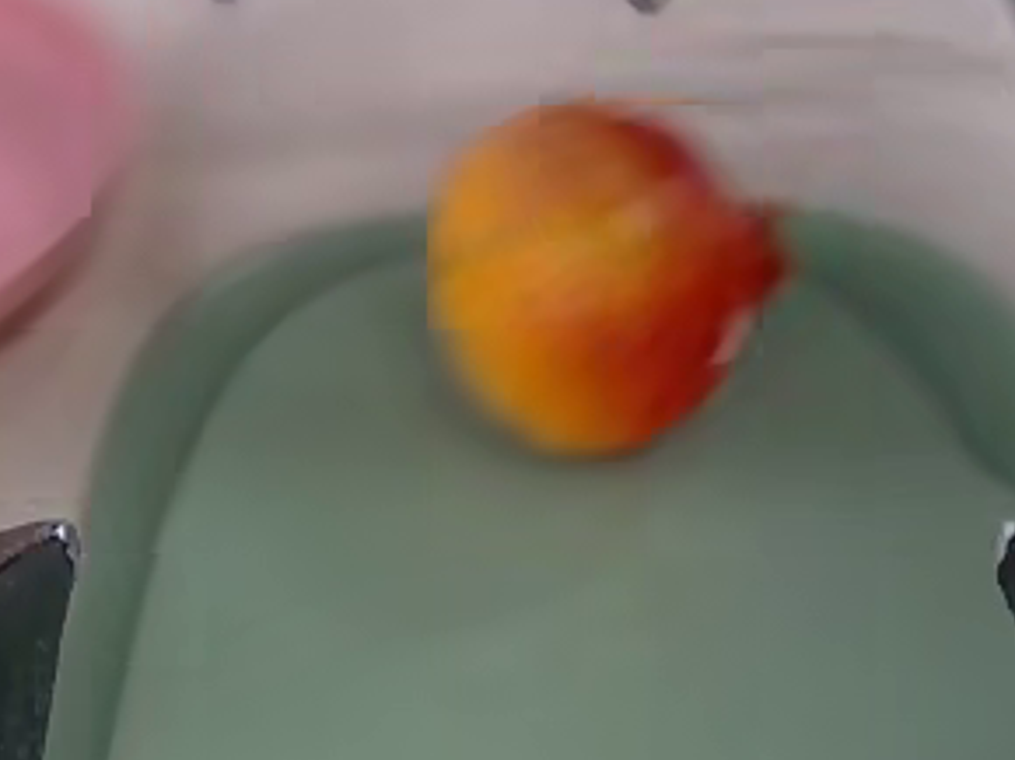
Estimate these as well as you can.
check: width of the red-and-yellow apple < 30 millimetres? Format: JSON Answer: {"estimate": false}
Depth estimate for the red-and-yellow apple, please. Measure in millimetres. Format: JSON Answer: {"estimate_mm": 254}
